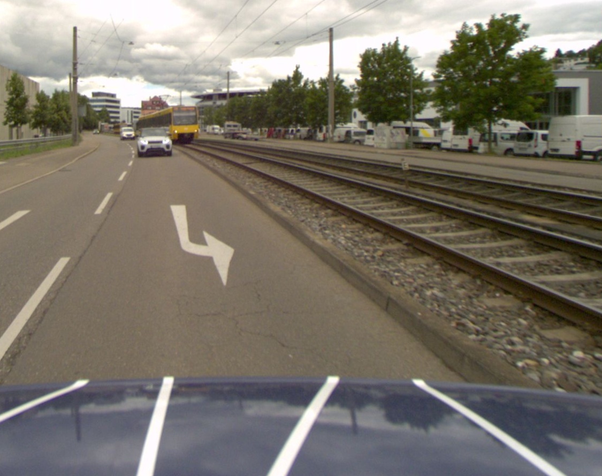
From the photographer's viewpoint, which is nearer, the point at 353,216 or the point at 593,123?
the point at 353,216

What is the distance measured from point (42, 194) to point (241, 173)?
20.6 ft

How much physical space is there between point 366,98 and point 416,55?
4.76 metres

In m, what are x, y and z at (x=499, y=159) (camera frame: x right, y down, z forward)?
(8.68, -3.80, 25.29)

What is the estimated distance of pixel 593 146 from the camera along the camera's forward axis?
93.5ft

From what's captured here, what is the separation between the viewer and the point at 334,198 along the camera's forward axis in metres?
11.2

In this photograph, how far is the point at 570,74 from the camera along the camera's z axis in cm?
5062

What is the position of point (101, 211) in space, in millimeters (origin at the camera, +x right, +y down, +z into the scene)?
(-3980, -437, 9272)

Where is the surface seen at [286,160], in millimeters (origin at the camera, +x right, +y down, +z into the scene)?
(-694, -3159, 20576)

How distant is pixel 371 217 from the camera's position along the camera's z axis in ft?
30.4

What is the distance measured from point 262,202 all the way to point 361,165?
431 inches

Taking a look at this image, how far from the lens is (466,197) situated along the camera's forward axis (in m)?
11.5

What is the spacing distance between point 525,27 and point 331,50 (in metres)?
21.0

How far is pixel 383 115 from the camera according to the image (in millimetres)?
41865

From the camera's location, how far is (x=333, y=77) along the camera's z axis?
46.9m

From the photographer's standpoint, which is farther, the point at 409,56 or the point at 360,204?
the point at 409,56

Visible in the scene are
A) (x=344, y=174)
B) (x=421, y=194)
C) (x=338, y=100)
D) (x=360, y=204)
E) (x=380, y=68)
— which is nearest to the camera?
(x=360, y=204)

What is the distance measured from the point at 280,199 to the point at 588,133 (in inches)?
918

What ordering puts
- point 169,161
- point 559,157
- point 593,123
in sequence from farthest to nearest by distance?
point 593,123 > point 559,157 > point 169,161

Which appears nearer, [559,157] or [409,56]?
[559,157]

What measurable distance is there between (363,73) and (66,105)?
41.6m

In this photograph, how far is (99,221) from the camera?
324 inches

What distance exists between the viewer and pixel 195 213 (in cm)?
887
